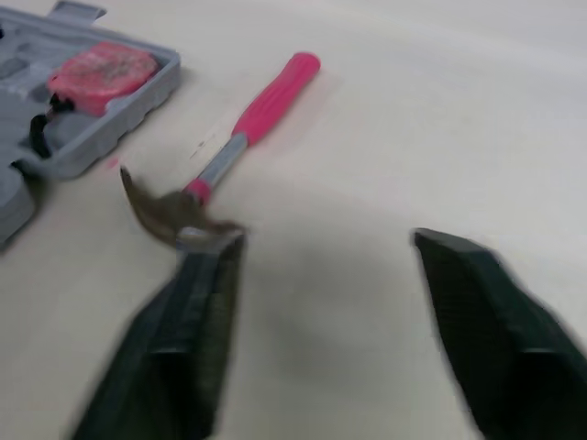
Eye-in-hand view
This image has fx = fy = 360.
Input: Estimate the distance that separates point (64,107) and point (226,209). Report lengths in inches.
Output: 4.8
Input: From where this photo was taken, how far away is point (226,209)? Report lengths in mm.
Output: 188
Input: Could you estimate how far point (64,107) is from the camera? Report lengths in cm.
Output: 21.4
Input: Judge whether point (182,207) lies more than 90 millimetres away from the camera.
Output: yes
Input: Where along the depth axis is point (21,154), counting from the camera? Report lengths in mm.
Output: 184
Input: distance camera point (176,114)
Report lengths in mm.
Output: 238
